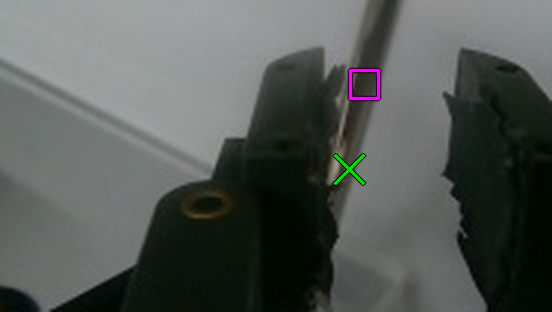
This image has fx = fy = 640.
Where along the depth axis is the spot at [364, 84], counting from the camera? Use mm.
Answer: 162
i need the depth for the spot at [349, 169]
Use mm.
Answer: 154
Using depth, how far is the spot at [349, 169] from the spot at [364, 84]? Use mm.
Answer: 24
